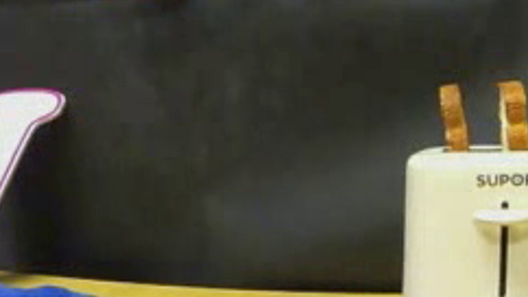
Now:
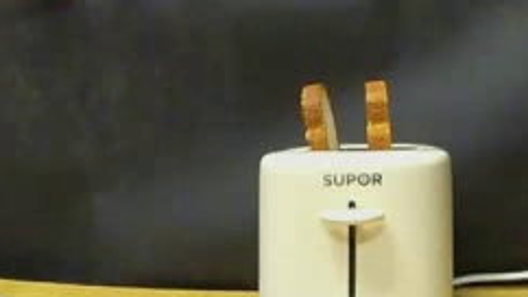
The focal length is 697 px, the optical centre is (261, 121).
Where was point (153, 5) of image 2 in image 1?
[274, 5]
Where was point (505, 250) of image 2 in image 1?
out of view
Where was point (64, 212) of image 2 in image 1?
[181, 214]
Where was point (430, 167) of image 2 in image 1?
out of view
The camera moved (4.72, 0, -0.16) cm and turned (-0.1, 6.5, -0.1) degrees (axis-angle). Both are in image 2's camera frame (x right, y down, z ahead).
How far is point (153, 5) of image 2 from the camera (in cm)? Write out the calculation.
Same point in image 1: (274, 5)
Lens distortion: too large to triangulate
Estimated depth ≈ 72.4 cm
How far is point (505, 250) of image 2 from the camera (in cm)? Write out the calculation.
Same point in image 1: out of view, so can't triangulate
Estimated depth ≈ 66.8 cm
